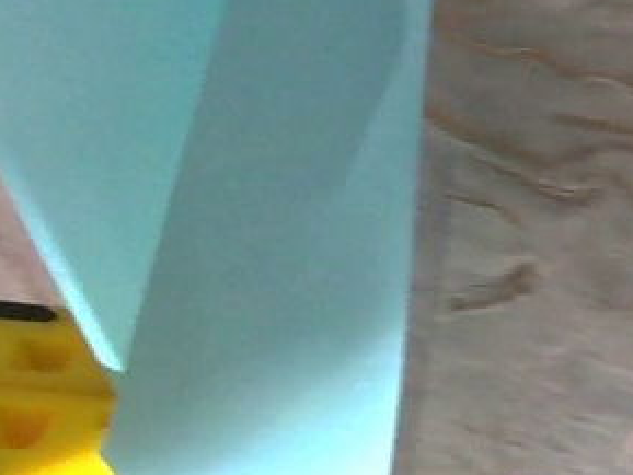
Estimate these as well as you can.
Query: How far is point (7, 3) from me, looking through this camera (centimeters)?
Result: Around 11.1 centimeters
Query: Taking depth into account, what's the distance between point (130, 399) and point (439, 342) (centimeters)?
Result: Around 8.2 centimeters
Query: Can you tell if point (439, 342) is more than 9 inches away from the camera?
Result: No
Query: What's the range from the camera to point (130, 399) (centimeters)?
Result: Around 11.3 centimeters
